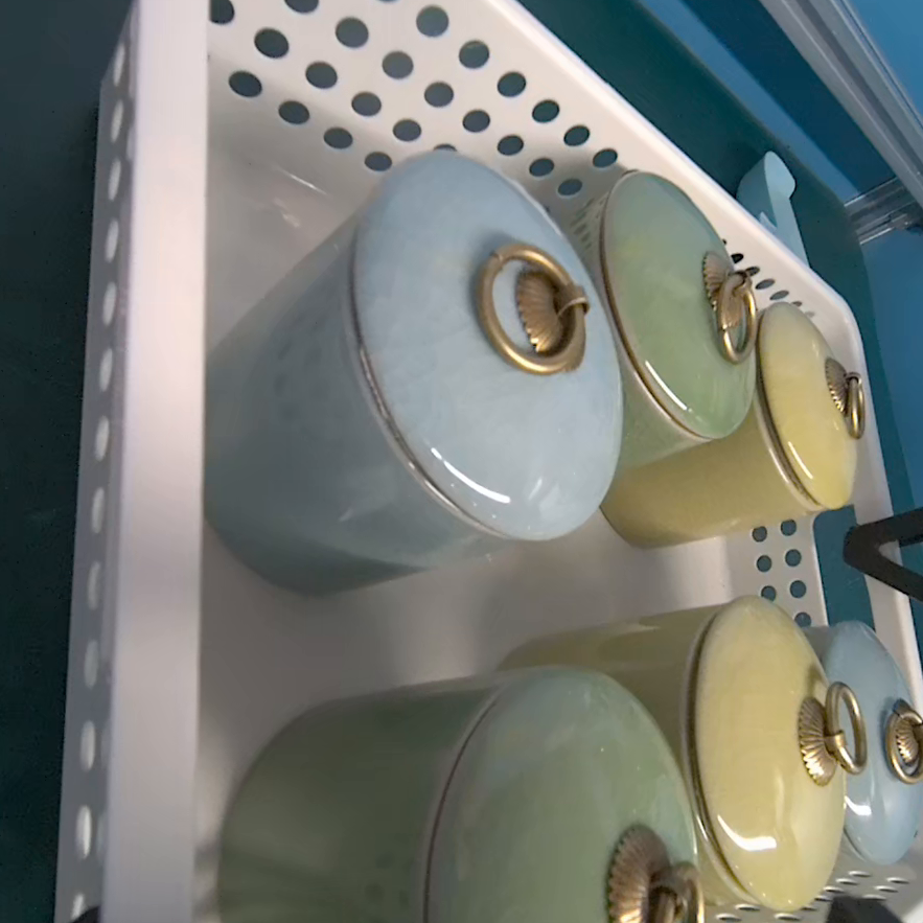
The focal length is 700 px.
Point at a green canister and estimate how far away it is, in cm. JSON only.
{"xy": [463, 902], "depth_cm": 11.4}
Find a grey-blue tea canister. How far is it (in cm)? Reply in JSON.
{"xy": [415, 379], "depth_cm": 12.4}
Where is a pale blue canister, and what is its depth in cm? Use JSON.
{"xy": [889, 789], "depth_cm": 22.4}
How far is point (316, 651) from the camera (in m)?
0.192
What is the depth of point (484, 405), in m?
0.131
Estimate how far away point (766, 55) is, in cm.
50.7
